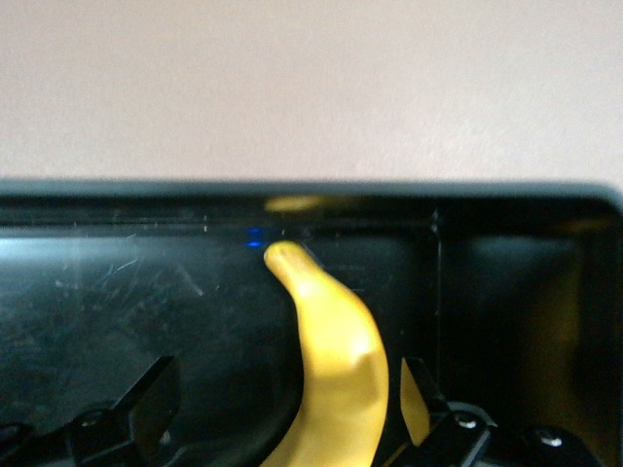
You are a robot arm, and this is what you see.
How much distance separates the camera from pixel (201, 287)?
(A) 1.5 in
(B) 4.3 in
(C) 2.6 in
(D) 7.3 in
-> (D)
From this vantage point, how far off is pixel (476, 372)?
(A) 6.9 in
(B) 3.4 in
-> (A)
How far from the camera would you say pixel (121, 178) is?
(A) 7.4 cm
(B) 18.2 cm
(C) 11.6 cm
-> (B)
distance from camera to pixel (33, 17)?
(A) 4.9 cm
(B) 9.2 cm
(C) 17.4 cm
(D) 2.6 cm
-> (C)
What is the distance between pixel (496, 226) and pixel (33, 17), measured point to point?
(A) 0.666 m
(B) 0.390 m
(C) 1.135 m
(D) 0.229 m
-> (D)
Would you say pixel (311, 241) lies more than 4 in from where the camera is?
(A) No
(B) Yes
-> (B)
